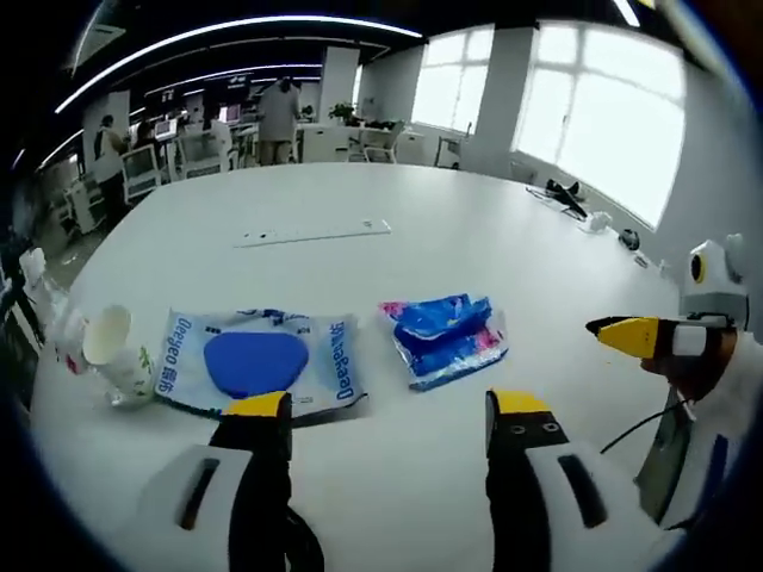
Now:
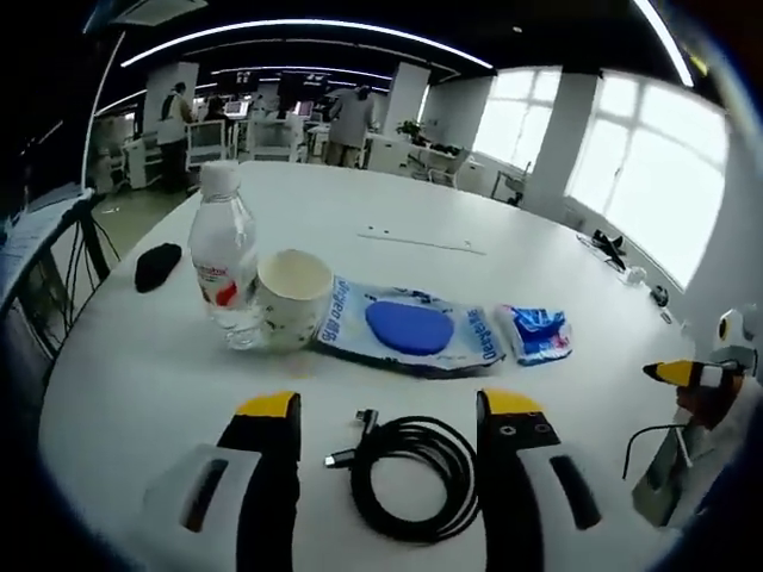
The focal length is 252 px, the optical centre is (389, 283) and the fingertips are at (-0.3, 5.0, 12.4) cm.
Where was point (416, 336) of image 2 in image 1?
[255, 376]
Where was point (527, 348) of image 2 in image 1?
[424, 365]
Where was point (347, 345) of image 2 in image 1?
[182, 395]
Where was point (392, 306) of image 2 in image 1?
[235, 338]
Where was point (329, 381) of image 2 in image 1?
[169, 437]
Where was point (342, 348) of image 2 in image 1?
[175, 400]
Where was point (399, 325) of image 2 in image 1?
[237, 364]
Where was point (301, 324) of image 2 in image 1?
[126, 382]
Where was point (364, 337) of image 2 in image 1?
[202, 384]
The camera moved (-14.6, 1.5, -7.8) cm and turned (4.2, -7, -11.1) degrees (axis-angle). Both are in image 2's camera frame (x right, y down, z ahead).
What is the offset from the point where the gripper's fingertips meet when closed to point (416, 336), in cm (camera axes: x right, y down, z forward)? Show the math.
Match in image 1: (255, 376)
Lens distortion: too large to triangulate
Depth by eye ≈ 27.9 cm
Right of the camera ≈ 3.1 cm
Down from the camera ≈ 6.0 cm
From the fingertips = (right, down, depth) - fingertips = (3.1, 6.0, 27.9) - (-0.3, 5.0, 12.4) = (3.4, 1.0, 15.5) cm
Is that point where the fingertips would close? no
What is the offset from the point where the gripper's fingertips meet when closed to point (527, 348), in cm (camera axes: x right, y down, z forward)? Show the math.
Match in image 1: (424, 365)
Lens distortion: too large to triangulate
Depth by eye ≈ 30.5 cm
Right of the camera ≈ 19.3 cm
Down from the camera ≈ 9.1 cm
From the fingertips = (right, down, depth) - fingertips = (19.3, 9.1, 30.5) - (-0.3, 5.0, 12.4) = (19.6, 4.1, 18.1) cm
Is that point where the fingertips would close? no
